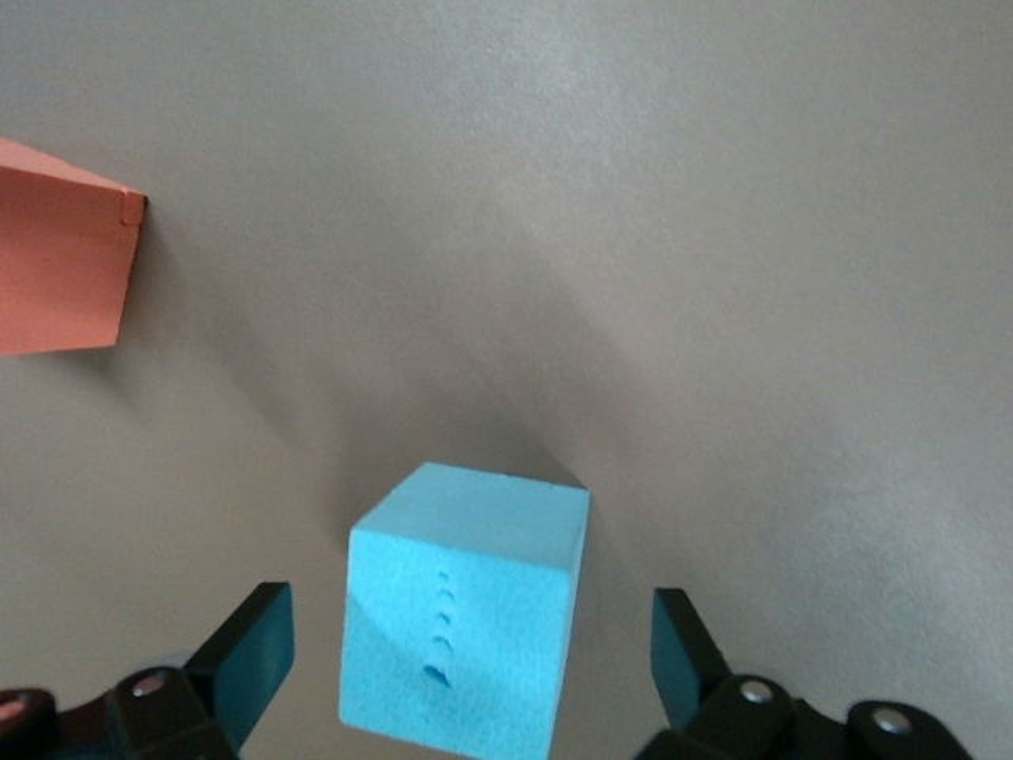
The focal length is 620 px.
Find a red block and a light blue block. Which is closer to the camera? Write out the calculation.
Red block: at (68, 220), depth ≈ 19.6 cm
Light blue block: at (466, 561), depth ≈ 15.5 cm
Compare the depths: 15.5 < 19.6
Closer to the camera: light blue block
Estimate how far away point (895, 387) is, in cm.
18.7
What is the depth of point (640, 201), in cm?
19.1
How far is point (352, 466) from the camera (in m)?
0.223
